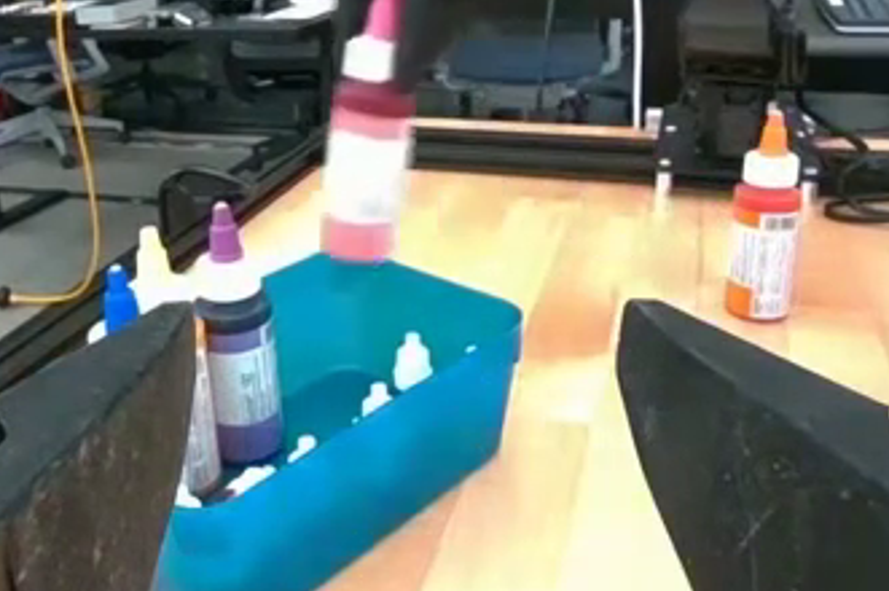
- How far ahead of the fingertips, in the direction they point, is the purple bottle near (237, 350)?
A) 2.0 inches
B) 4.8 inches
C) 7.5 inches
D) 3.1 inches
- C
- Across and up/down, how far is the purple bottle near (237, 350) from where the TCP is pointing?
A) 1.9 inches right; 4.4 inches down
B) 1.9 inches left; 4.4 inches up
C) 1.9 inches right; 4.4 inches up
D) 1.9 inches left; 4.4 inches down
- D
